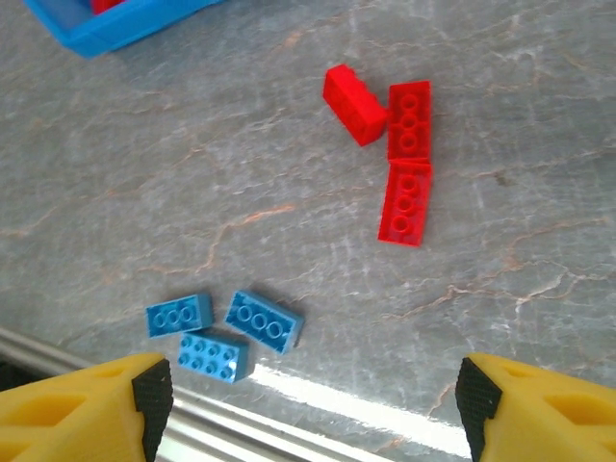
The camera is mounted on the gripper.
**From the camera's viewpoint, on which side of the red lego seen at (351, 101) is the light blue lego seen at (217, 356) not located: left or right?**
Right.

**In the camera view, does sliding the red lego seen at (351, 101) toward the light blue lego seen at (217, 356) mean moving it right or left?**
Left.

